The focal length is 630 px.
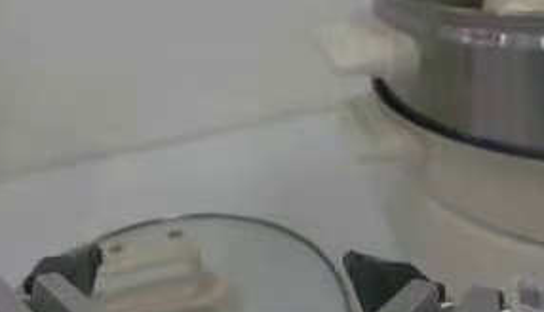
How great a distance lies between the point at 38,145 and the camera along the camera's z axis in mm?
718

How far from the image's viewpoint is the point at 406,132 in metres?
0.39

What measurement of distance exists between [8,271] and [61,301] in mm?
439

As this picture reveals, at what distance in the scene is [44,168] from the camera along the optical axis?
72.8 centimetres

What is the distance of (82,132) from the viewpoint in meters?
0.72

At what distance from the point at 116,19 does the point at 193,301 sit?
34.9 cm

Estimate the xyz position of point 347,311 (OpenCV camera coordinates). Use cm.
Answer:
(5.1, 10.7, 45.6)

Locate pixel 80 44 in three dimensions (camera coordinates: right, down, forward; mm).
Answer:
(-213, -123, 669)

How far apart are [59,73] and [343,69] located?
42.9 centimetres

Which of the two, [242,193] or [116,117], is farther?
[116,117]

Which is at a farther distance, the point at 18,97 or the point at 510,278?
the point at 18,97

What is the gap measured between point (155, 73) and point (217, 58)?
0.07m

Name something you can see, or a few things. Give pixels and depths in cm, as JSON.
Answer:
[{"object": "cover", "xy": [194, 265], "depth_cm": 44.6}]

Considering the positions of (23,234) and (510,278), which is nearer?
(510,278)

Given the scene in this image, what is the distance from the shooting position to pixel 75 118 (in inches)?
27.90

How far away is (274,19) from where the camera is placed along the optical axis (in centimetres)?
68.4

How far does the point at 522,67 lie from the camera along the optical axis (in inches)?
11.96

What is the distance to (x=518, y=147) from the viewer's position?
1.070ft
